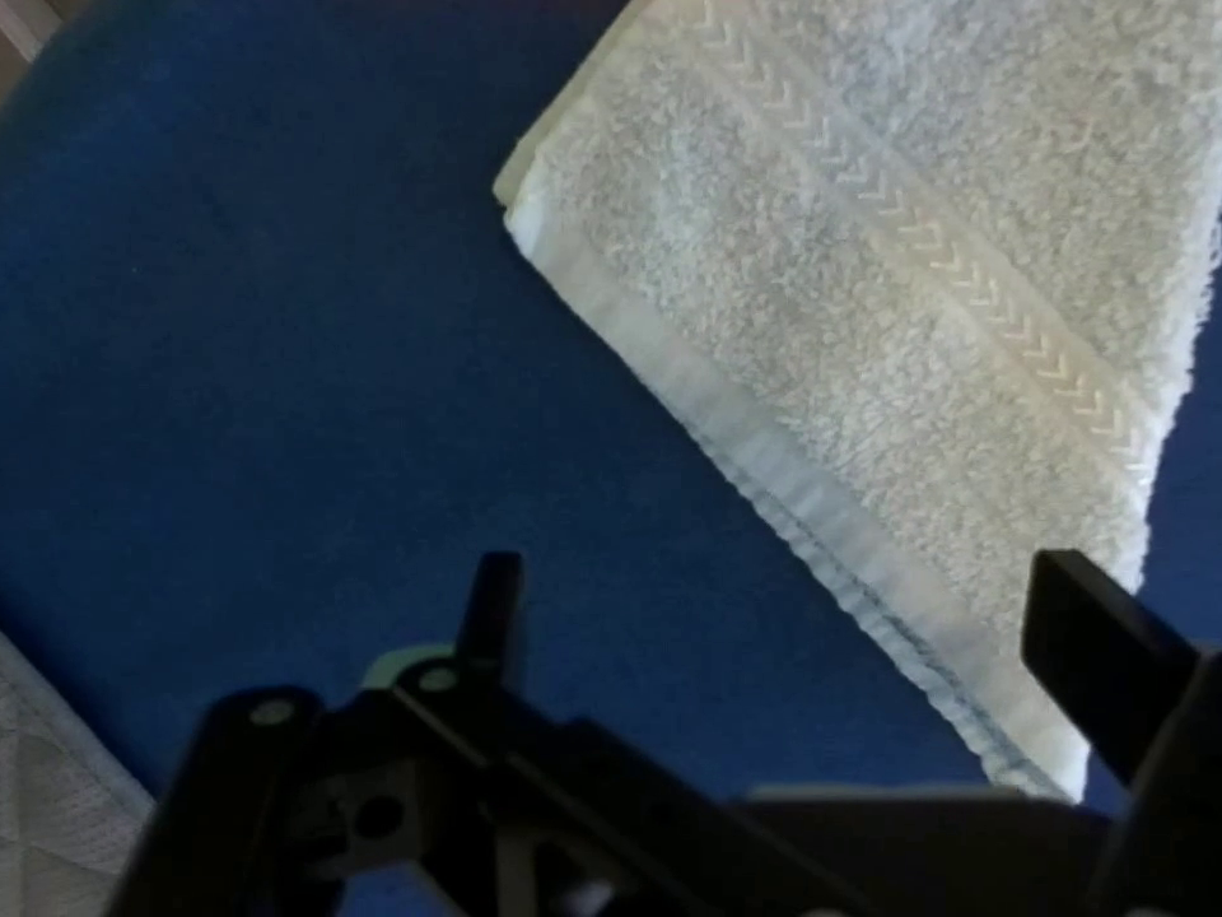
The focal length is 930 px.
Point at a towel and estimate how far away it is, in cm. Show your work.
Location: (862, 201)
Opposite edges: (528, 258), (1178, 402)
Size in pixels = sqrt((1178 - 528)^2 + (402 - 258)^2) = 666 px
True size ≈ 15.3 cm
Distance from the camera = focal length * true size / size in pixels = 930 * 15.3 / 666 = 21.4 cm
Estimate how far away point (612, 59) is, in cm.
20.6
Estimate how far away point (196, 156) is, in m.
0.228
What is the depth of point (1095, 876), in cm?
7.5
